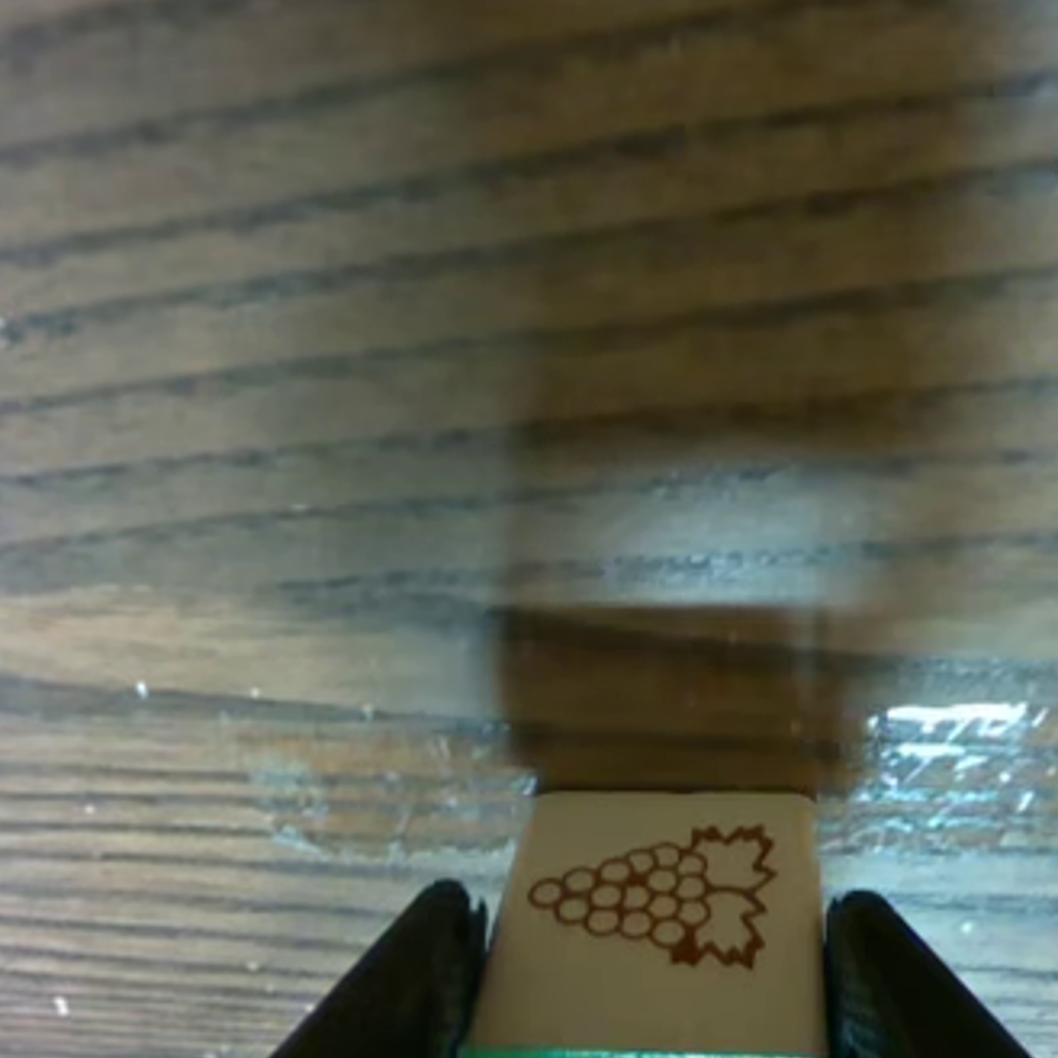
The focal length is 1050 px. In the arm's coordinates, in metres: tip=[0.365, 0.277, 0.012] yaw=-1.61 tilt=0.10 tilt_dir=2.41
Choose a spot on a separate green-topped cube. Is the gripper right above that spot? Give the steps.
Separate green-topped cube: pixel (651, 1001)
Where the gripper would land: (679, 941)
Error right in the image ≈ -0.001 m
Error up in the image ≈ 0.004 m
Image right, in the arm's axes = (cos(yaw), sin(yaw)) = (cos(-1.61), sin(-1.61)) = (-0.039, -0.999)
Image up, in the arm's axes = (-sin(yaw), cos(yaw)) = (0.999, -0.039)
Move = error right * image right + error up * image up = -0.001 * (-0.039, -0.999) + 0.004 * (0.999, -0.039) = (0.004, 0.001) m
New position = tip + move = (0.365, 0.277) + (0.004, 0.001) = (0.369, 0.278) m
Length of the move = sqrt(0.004^2 + 0.001^2) = 0.004 m
Lined up (within 0.02 m)? 0.004 < 0.02, so yes
